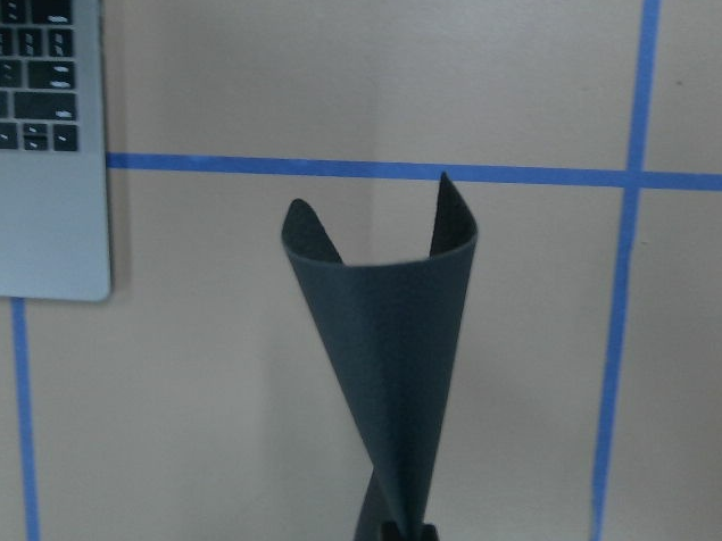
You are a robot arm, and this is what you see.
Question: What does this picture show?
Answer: A dark, curved gripper reaches over a pale surface marked with blue lines, with the corner of a silver laptop with black keys at the upper left.

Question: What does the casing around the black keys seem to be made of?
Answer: Silver-grey metal

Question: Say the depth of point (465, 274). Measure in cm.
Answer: 11.3 cm.

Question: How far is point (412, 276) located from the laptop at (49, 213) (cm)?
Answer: 30.9 cm.

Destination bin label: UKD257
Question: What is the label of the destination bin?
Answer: The destination bin's label is UKD257.

